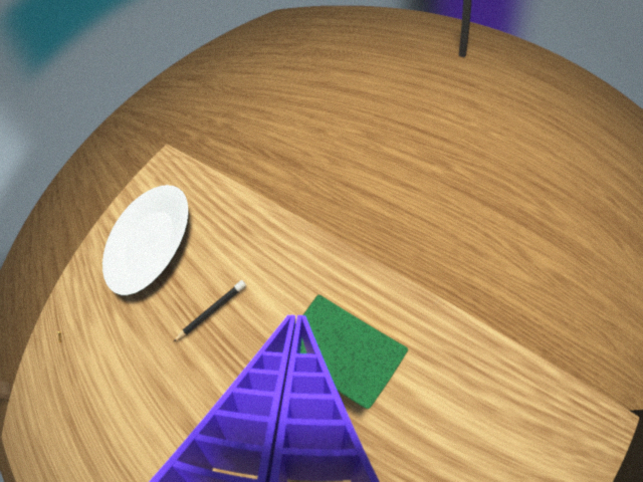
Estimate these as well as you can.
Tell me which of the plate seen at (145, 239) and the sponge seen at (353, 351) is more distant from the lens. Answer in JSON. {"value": "plate"}
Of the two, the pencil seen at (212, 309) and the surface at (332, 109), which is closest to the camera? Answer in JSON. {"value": "pencil seen at (212, 309)"}
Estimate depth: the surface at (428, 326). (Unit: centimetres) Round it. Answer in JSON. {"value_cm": 22}
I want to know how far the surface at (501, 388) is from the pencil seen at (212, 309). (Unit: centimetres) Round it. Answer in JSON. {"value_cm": 30}
